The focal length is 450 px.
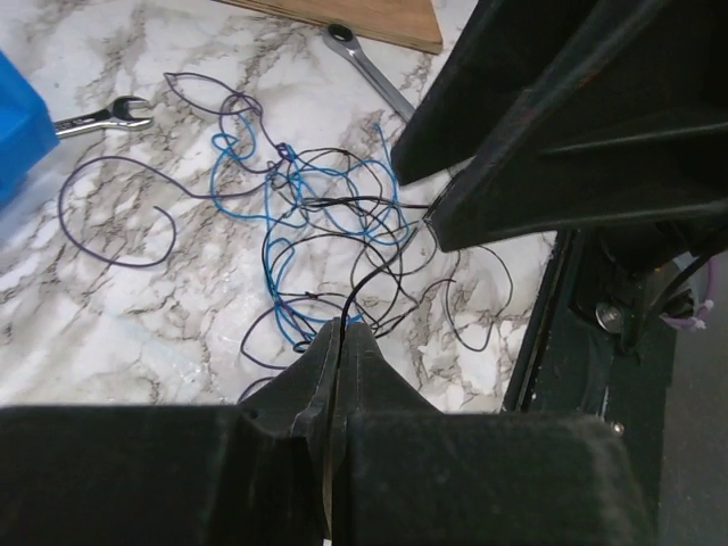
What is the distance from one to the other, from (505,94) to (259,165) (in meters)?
0.234

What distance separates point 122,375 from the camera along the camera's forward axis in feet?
0.822

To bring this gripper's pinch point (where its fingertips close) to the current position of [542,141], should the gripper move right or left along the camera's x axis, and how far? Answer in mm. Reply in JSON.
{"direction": "right", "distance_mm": 51}

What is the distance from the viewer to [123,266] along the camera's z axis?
0.910 feet

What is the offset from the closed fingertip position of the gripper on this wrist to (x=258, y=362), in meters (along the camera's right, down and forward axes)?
(-0.062, 0.034, 0.131)

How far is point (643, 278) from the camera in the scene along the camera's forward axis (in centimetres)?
42.4

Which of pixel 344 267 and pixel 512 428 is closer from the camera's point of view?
pixel 512 428

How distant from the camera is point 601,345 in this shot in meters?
0.386

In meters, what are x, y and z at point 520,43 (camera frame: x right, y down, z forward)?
(0.051, -0.078, 0.147)

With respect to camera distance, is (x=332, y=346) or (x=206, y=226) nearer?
(x=332, y=346)

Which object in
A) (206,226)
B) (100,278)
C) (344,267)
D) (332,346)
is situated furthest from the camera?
(344,267)

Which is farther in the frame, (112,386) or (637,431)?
(637,431)

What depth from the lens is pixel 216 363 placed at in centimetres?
27.1

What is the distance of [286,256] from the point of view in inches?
12.60

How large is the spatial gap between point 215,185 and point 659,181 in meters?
0.282

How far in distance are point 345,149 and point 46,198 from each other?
0.222m

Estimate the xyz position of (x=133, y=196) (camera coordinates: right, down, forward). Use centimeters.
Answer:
(-15.8, -5.6, 30.0)

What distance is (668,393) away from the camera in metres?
0.387

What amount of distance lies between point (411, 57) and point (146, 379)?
0.410 metres

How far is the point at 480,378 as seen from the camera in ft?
1.087

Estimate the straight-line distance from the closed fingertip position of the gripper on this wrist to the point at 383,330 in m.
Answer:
0.174

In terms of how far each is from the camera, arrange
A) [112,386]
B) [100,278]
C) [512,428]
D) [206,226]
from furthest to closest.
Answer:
[206,226] → [100,278] → [112,386] → [512,428]

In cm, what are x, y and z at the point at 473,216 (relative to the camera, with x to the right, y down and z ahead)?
(2.9, -1.7, 12.2)

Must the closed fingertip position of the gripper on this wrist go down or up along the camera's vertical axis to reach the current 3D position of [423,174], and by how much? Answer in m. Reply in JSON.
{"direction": "up", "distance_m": 0.057}

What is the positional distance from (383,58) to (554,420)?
489mm

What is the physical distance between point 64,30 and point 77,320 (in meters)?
0.241

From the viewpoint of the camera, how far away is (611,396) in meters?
0.364
